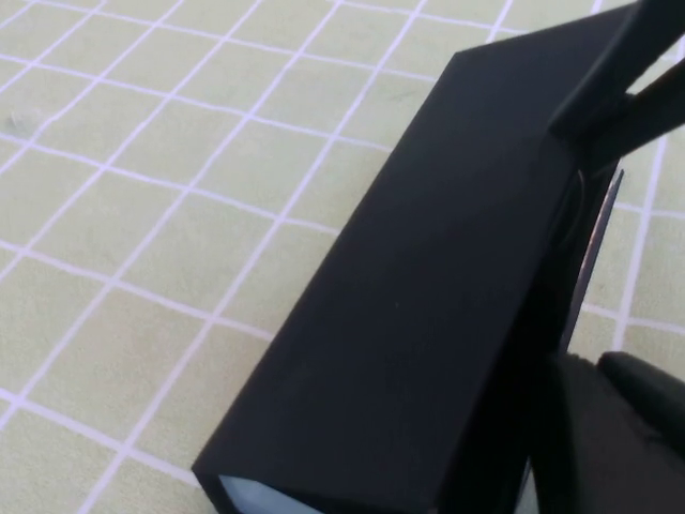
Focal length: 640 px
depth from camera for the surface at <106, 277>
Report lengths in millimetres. 219 mm.
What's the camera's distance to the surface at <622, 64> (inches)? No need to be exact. 5 in.
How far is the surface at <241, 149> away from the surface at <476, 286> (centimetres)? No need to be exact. 16 cm.
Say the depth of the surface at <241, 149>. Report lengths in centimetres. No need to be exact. 25 cm.
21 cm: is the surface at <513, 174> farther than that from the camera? No.
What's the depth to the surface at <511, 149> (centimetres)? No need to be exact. 14 cm.
